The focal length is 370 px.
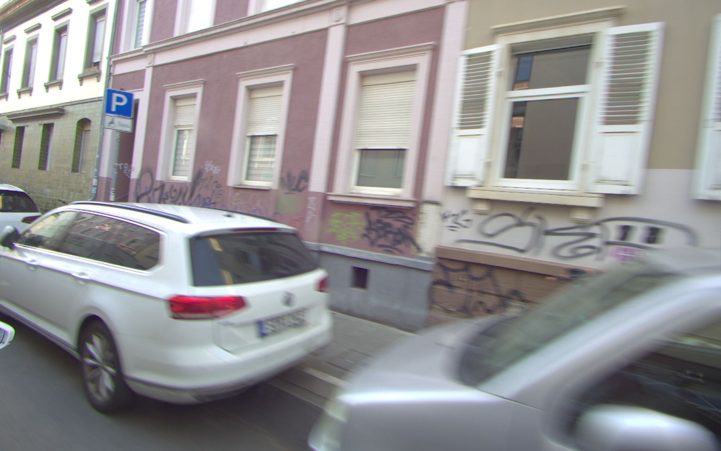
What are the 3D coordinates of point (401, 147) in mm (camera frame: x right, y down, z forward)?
(619, -1326, 5822)

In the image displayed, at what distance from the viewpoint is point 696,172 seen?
3840mm

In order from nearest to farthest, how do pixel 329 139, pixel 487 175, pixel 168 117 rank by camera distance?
pixel 487 175 < pixel 329 139 < pixel 168 117

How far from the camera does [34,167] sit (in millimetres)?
13246

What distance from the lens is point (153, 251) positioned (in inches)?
107

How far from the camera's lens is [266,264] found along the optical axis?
9.13 ft

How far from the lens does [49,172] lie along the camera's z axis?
491 inches

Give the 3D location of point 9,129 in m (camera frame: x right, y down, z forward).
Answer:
(-14.11, -4.07, 14.85)

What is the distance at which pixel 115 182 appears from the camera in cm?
1068

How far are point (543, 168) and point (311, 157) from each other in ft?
24.1

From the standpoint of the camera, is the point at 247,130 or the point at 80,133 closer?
the point at 247,130

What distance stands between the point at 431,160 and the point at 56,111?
13149 mm

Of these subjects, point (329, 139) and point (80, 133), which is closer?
point (329, 139)

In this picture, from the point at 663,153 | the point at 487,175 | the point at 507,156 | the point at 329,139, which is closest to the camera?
the point at 663,153

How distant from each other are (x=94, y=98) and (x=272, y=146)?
756 cm

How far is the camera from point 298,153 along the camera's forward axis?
21.8 ft

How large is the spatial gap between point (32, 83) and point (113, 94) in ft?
37.8

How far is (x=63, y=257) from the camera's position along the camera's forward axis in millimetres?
3203

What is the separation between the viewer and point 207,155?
798 centimetres

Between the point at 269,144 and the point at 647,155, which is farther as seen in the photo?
the point at 269,144

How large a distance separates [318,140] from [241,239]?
3.89 m

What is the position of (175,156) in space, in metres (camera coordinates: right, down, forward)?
(-4.61, -1.89, 9.19)

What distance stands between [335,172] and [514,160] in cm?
298
